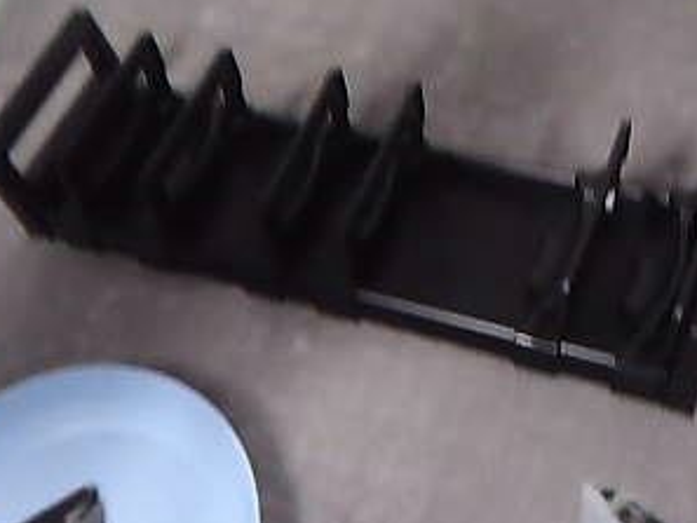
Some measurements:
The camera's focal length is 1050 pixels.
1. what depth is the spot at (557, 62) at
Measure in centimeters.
It's 64.9 centimeters away.
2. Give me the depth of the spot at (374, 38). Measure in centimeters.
68.9 centimeters, roughly.
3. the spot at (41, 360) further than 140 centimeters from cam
nope
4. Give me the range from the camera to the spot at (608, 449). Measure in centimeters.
Its depth is about 50.8 centimeters.
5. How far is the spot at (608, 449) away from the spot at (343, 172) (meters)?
That's roughly 0.216 meters.
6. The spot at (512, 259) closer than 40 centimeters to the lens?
nope
